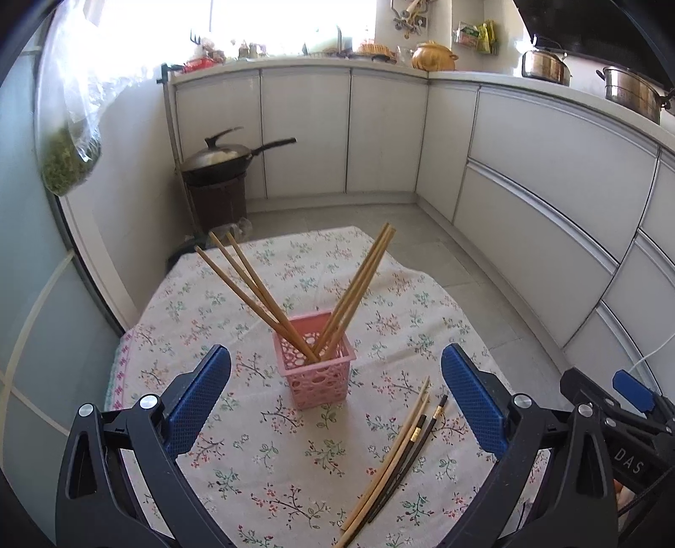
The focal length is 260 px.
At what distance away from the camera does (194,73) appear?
2.427 ft

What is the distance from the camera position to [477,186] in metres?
0.87

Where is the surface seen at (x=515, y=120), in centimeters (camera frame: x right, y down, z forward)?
(58.4, -50.9, 58.8)

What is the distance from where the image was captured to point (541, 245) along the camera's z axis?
617 mm

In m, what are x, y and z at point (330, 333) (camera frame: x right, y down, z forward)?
(-0.008, 0.065, 0.286)

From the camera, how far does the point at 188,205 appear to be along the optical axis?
826mm

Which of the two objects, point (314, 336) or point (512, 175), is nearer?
point (314, 336)

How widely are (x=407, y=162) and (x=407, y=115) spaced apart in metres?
0.26

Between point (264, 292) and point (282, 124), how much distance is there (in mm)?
1043

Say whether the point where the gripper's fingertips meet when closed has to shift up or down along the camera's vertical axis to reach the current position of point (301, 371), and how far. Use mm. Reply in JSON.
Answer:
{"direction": "down", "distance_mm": 58}

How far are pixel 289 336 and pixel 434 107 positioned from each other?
1.26 metres

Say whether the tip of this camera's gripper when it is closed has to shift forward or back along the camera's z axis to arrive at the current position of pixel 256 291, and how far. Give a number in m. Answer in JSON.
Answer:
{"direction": "forward", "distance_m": 0.129}

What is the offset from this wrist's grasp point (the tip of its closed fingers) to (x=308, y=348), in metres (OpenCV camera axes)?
(-0.033, 0.049, 0.160)

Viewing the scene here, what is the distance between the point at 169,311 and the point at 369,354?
36.8cm

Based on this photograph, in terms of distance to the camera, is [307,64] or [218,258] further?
[307,64]

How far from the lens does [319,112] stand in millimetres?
1015

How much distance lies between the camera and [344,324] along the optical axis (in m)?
0.27

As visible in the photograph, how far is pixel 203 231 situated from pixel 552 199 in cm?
130.9

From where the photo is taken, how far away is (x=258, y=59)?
45.50 inches

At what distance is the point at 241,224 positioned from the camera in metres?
0.98

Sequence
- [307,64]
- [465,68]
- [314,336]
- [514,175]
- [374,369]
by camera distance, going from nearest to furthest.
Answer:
[314,336] → [374,369] → [514,175] → [307,64] → [465,68]

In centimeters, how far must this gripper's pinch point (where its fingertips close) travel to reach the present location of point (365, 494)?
22.4

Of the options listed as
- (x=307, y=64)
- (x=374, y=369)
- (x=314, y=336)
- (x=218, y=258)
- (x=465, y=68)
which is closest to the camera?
(x=314, y=336)

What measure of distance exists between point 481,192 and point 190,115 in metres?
1.27

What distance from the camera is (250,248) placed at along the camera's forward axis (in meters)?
0.56

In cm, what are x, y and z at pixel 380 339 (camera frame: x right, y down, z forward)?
(6.7, 9.9, 39.4)

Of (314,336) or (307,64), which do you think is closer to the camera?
(314,336)
